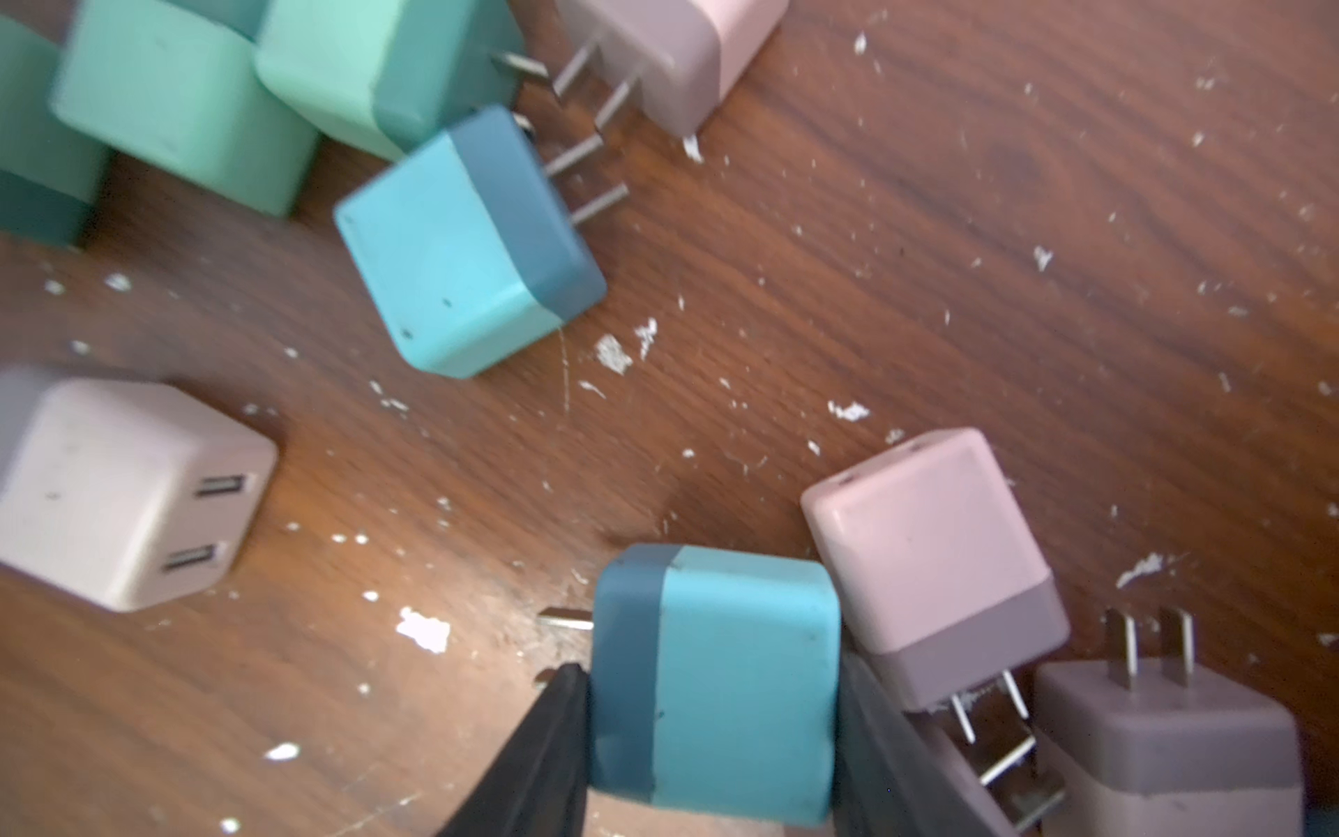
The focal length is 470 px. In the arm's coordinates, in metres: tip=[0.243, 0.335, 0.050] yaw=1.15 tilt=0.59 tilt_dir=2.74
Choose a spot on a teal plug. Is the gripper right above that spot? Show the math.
Teal plug: at (745, 652)
Spot straight below the gripper: (693, 689)
Offset right in the image ≈ 0.009 m
Offset up in the image ≈ 0.009 m
Image right, in the arm's axes = (cos(yaw), sin(yaw)) = (cos(1.15), sin(1.15)) = (0.408, 0.913)
Image up, in the arm's axes = (-sin(yaw), cos(yaw)) = (-0.913, 0.408)
Move = offset right × image right + offset up × image up = 0.009 × (0.408, 0.913) + 0.009 × (-0.913, 0.408) = (-0.005, 0.012) m
New position = tip + move = (0.243, 0.335) + (-0.005, 0.012) = (0.238, 0.347) m
Length of the move = √((-0.005)² + 0.012²) = 0.013 m
Lined up (within 0.02 m)? 0.013 < 0.02, so yes
